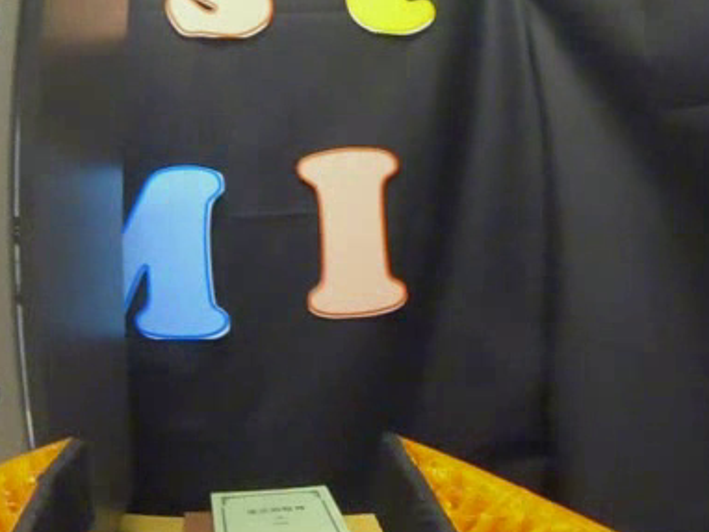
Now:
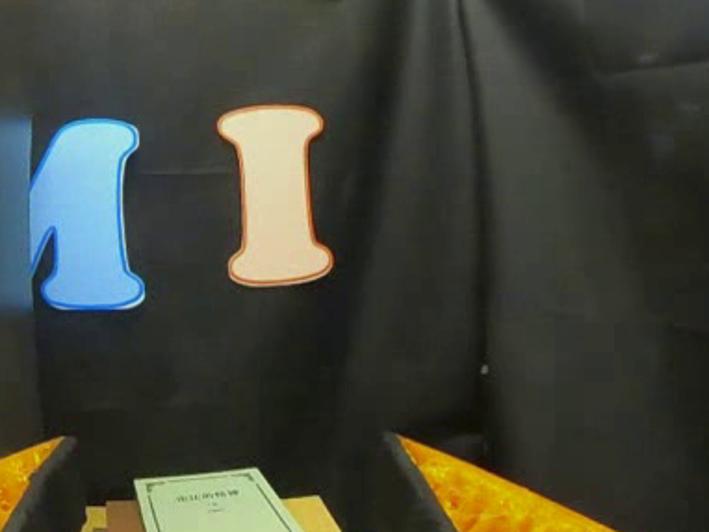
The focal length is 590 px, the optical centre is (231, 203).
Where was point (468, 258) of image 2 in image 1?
[538, 291]
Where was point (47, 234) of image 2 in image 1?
[139, 272]
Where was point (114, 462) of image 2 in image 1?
[197, 478]
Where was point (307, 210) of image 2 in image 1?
[382, 246]
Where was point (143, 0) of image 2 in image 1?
[224, 50]
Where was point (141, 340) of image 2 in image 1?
[227, 368]
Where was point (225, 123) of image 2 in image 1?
[304, 166]
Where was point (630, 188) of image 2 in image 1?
[688, 223]
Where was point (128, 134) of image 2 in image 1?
[214, 179]
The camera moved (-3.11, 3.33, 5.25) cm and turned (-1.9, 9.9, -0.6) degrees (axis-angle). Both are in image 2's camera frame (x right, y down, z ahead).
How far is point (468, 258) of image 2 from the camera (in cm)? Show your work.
Match in image 1: (538, 291)
Lens distortion: too large to triangulate
Estimated depth ≈ 78.2 cm
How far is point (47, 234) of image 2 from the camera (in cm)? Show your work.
Match in image 1: (139, 272)
Lens distortion: too large to triangulate
Estimated depth ≈ 72.8 cm
